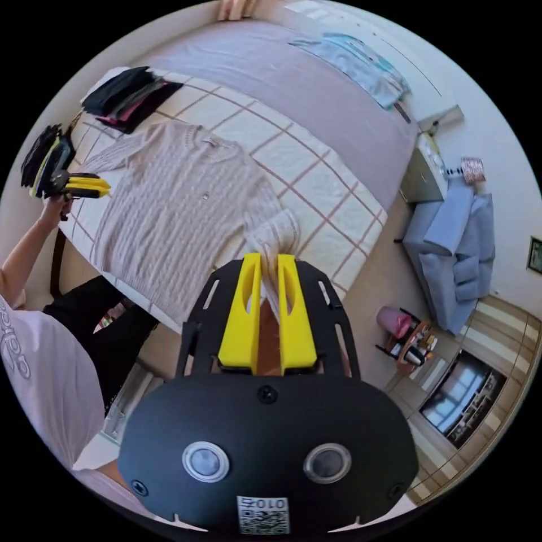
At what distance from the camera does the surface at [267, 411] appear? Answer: The surface at [267, 411] is at a depth of 4.0 centimeters.
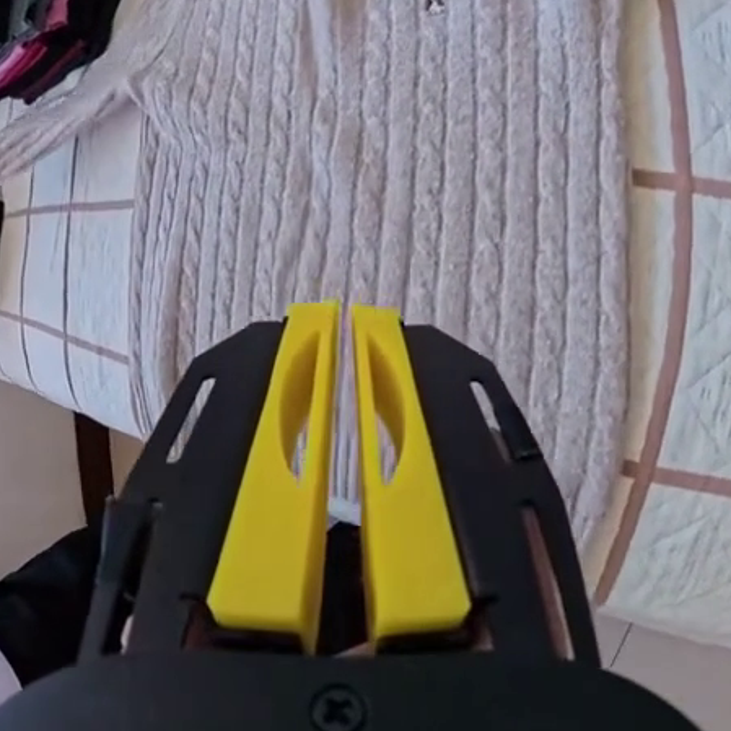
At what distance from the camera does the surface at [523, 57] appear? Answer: The surface at [523, 57] is at a depth of 25.2 centimeters.
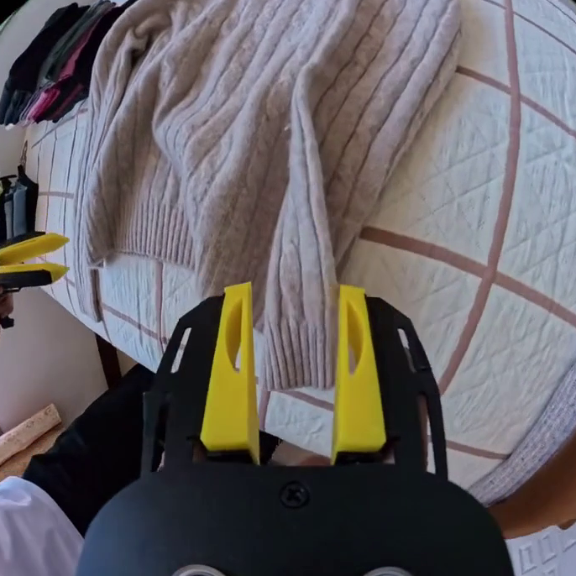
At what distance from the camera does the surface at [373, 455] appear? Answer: The surface at [373, 455] is at a depth of 5.3 centimeters.
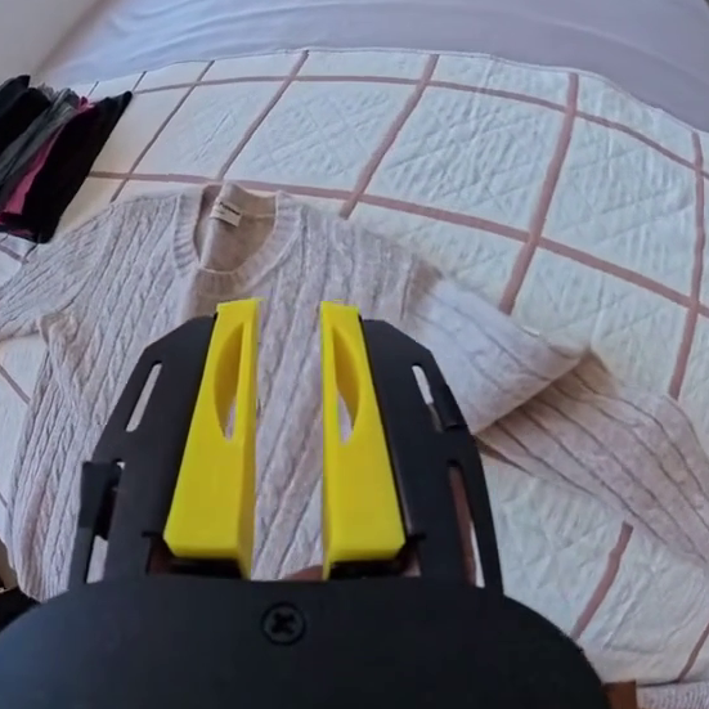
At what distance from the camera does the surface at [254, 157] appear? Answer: The surface at [254, 157] is at a depth of 36.0 centimeters.
